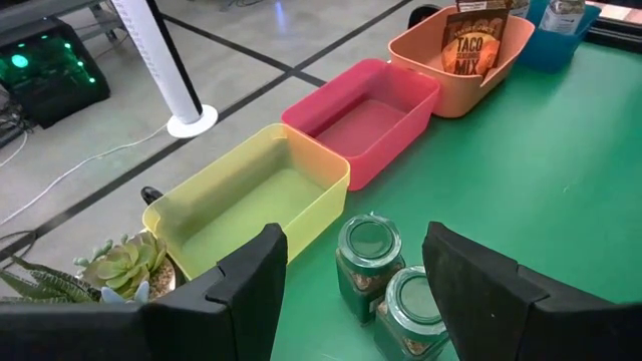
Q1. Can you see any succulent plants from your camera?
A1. Yes, at the lower left.

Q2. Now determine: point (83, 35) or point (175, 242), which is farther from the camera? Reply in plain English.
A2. Probably point (83, 35).

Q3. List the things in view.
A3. Plastic bins, jars, packets, succulent plants, a green tabletop, a white pole, a dark device with green lights, black gripper fingers

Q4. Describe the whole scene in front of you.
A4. My black gripper fingers are over a green tabletop, with two lidded jars standing close together between them. A row of yellow, pink, orange and blue bins runs along the table's edge, with a taco mix packet in the orange one and succulents near the yellow one. Beyond the table is a grey tiled floor with a white pole and a dark device with green lights.

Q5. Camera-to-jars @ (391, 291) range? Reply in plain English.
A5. It's about 20.7 centimetres away.

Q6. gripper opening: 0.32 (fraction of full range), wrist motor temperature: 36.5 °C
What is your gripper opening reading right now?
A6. 0.32 of full range

